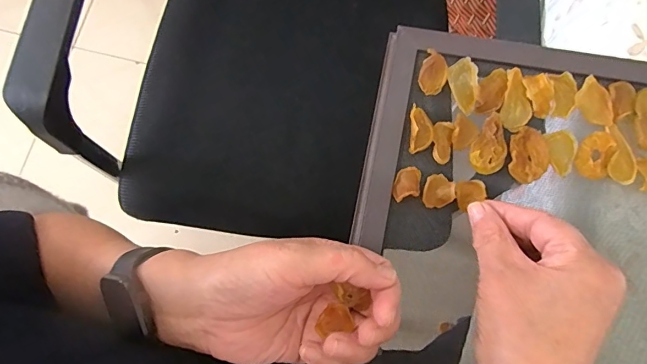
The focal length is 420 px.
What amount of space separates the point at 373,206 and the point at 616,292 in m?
0.142

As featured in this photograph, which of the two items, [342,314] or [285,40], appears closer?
[342,314]

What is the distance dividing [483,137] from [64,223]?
1.024 feet

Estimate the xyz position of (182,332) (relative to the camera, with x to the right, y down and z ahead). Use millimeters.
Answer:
(-80, 86, 243)

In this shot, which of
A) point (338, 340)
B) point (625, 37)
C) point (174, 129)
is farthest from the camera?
point (174, 129)

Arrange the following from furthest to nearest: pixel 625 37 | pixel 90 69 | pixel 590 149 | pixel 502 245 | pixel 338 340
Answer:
1. pixel 90 69
2. pixel 625 37
3. pixel 590 149
4. pixel 502 245
5. pixel 338 340

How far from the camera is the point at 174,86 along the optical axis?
0.654 metres

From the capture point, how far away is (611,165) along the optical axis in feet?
0.942

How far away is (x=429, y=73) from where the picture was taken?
0.301m

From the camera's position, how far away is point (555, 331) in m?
0.204

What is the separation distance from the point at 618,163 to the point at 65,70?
0.532 m

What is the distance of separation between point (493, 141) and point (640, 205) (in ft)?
0.368

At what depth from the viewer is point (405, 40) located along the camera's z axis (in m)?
0.313

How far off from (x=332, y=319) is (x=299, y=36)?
535mm

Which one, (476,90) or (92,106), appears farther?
(92,106)

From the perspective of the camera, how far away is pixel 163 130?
2.054 ft

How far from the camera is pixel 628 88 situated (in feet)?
0.968

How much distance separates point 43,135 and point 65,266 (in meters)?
0.257

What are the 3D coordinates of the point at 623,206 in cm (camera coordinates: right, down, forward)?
(20.8, 1.7, 29.5)

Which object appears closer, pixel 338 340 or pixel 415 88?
pixel 338 340

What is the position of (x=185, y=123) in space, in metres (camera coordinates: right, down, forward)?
(-0.206, -0.087, 0.632)

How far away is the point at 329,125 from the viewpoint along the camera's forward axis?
59.9cm

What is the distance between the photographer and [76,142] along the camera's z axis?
517 millimetres
